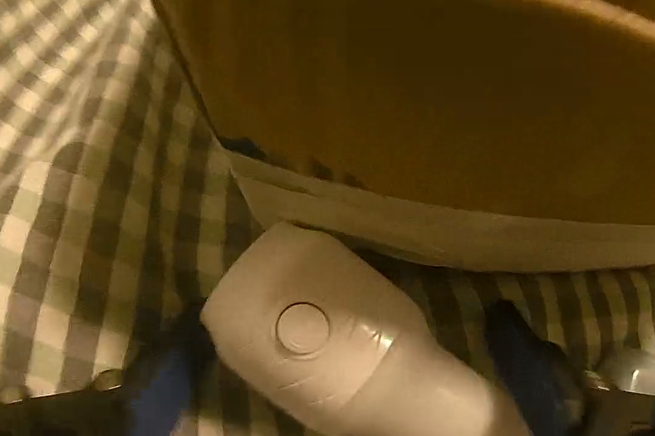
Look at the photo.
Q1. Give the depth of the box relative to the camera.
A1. approx. 0.050 m

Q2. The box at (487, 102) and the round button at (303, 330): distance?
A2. approx. 0.056 m

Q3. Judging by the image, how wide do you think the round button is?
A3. approx. 0.011 m

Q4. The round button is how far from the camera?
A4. approx. 0.074 m

